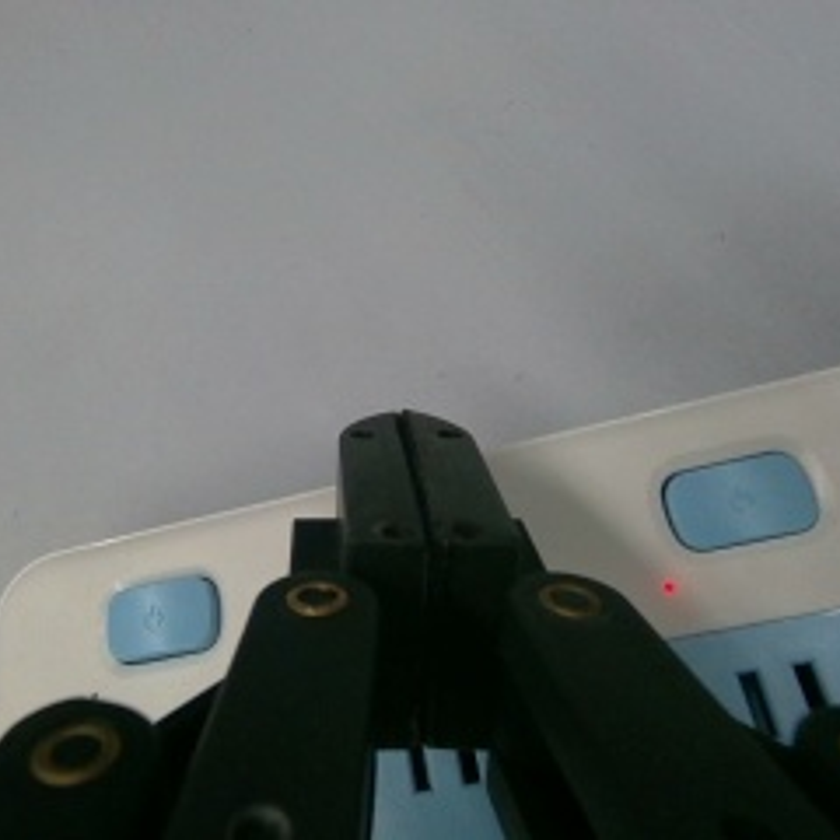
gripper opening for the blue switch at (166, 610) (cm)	1
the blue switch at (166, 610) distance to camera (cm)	12
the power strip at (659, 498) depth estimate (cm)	10
